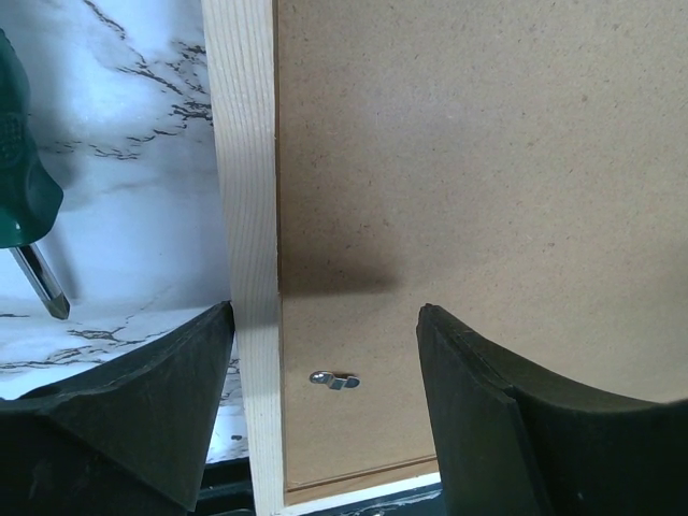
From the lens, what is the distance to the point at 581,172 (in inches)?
6.27

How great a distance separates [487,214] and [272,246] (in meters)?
0.08

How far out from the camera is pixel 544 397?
69mm

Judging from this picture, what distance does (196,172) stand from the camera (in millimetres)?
126

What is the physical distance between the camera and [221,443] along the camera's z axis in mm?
211

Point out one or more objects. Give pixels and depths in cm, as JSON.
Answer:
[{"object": "green-handled screwdriver", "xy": [27, 210], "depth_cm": 9.9}, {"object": "small metal clip", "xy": [334, 380], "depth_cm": 18.9}]

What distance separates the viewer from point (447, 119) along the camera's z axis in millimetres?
133

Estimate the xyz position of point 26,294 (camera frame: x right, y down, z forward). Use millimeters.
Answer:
(-104, 10, 135)

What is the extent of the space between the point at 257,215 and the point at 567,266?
14.0 cm

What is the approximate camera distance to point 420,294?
17.3 centimetres

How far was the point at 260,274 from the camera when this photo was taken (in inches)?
5.34

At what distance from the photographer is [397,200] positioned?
0.14 metres

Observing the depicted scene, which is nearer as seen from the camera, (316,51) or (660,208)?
(316,51)

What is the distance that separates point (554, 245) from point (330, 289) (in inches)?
3.82

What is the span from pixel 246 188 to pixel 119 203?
4.0cm

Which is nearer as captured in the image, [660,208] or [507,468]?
[507,468]

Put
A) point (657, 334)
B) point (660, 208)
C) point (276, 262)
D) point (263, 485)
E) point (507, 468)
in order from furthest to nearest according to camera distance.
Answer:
point (657, 334)
point (263, 485)
point (660, 208)
point (276, 262)
point (507, 468)

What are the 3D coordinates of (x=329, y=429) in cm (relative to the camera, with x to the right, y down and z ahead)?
(-0.9, 8.4, 21.2)
